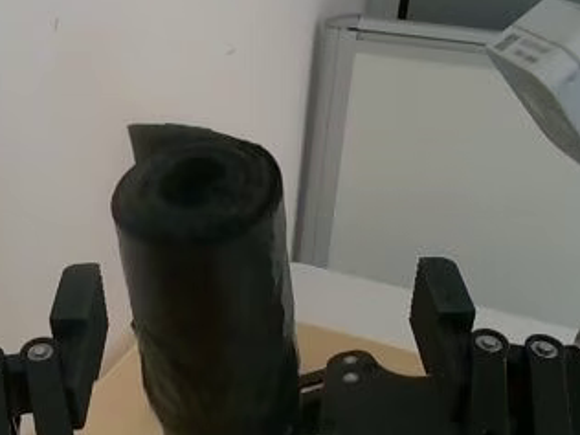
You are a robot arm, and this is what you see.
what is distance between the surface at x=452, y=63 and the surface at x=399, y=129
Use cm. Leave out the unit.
8.7
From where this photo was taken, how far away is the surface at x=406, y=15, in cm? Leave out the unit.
90.8
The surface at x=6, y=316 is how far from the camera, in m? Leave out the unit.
0.325
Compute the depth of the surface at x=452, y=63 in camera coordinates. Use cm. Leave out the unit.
74.3
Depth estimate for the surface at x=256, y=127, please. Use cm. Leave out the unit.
62.0
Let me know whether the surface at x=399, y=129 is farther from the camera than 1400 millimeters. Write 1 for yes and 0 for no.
0
